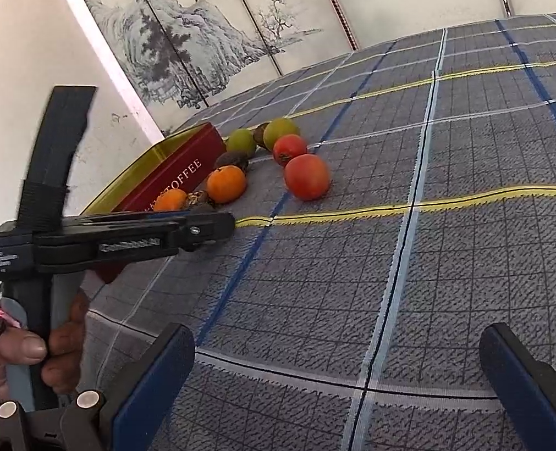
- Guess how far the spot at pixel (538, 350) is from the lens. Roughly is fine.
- 0.09 meters
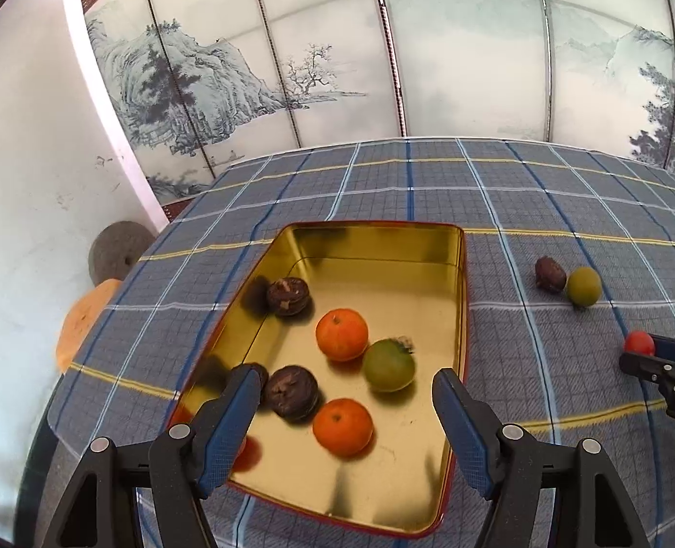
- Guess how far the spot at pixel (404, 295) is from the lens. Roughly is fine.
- 0.26 meters
